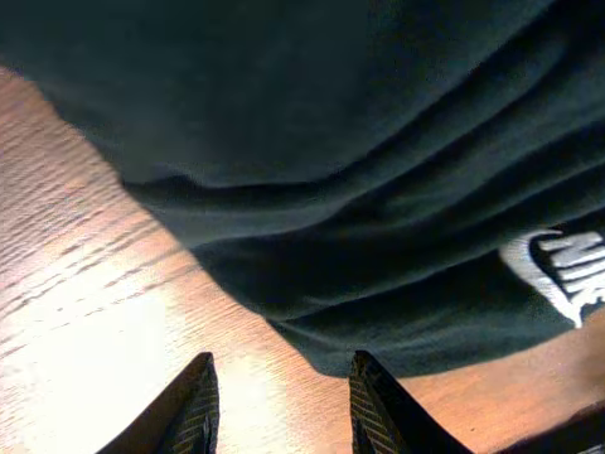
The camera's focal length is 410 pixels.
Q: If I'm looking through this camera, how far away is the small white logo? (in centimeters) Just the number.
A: 11.1
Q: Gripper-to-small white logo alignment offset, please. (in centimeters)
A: right: 8.2, up: 1.5
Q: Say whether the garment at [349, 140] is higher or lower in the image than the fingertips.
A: higher
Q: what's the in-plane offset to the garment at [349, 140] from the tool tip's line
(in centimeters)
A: right: 1.4, up: 5.1
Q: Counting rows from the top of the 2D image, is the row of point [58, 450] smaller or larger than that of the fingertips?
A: larger
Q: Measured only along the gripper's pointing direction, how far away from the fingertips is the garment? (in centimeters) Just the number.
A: 1.4
